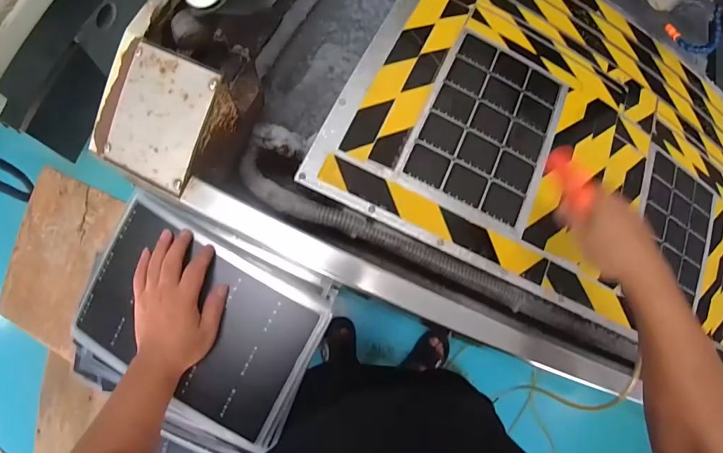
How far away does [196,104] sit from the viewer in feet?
1.263

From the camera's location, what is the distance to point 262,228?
42.6 centimetres

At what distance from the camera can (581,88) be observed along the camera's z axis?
621 millimetres

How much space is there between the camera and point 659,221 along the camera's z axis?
596 millimetres

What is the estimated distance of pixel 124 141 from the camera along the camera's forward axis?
398 millimetres

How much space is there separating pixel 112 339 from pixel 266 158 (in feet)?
1.033

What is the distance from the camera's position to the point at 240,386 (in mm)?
460

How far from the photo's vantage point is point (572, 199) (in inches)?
17.16

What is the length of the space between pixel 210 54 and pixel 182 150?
13.7cm

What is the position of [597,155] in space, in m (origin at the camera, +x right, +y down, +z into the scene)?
(0.366, -0.112, 0.602)

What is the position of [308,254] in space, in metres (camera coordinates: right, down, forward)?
(-0.053, 0.028, 0.432)

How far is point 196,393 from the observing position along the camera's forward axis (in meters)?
0.455

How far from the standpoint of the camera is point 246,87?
49.4cm

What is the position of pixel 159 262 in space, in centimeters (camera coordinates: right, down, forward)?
(-22.5, 4.0, 44.5)

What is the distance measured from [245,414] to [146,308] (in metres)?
0.163

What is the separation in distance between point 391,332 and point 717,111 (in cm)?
109.0
